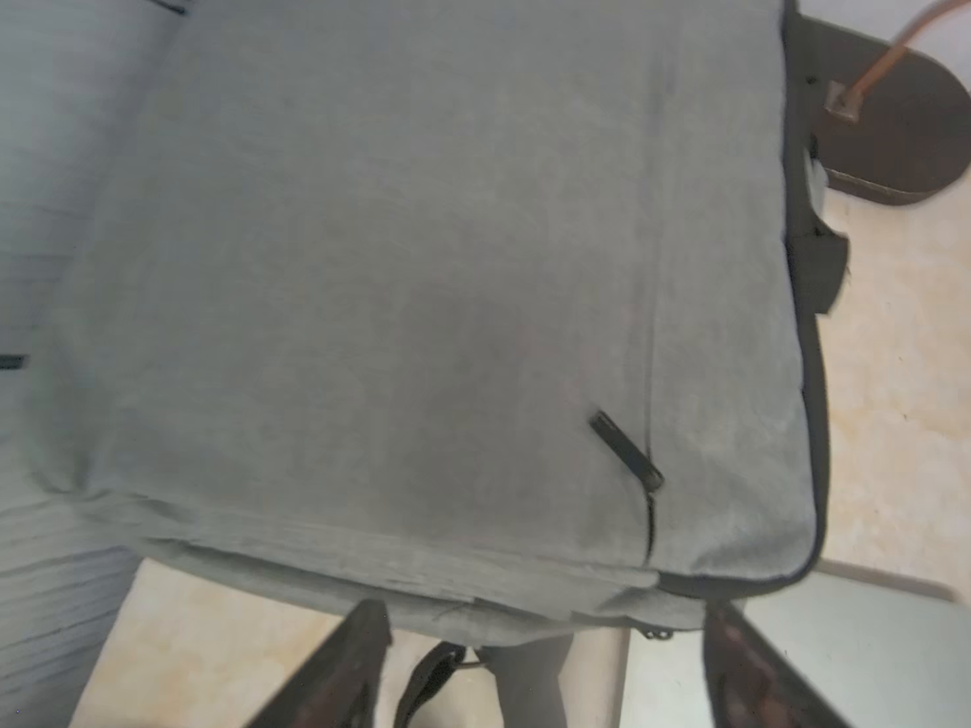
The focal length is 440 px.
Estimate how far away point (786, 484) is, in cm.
18.3
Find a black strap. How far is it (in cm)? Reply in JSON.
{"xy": [526, 667], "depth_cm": 23.2}
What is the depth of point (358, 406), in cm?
17.4
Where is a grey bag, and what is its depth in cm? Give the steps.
Position in the image: (460, 265)
Opposite edges: (61, 295), (834, 295)
Size in pixels = 834 - 61 = 773 px
True size ≈ 32.2 cm
Distance = focal length · true size / size in pixels = 440 · 32.2 / 773 = 18.3 cm
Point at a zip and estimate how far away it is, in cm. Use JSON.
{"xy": [636, 460], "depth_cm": 17.6}
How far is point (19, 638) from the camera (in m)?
0.21
